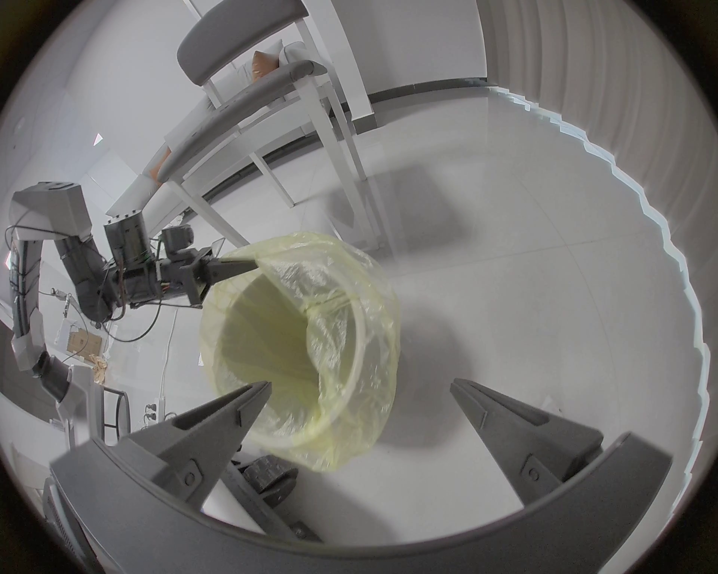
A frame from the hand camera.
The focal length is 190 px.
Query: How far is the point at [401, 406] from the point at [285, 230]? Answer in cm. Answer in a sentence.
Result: They're about 71.1 cm apart.
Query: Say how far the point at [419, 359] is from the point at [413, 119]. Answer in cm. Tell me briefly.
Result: Estimated: 126.0 cm.
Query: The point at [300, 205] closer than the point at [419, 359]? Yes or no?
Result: No
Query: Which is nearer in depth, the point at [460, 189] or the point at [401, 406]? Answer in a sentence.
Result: It's the point at [401, 406].
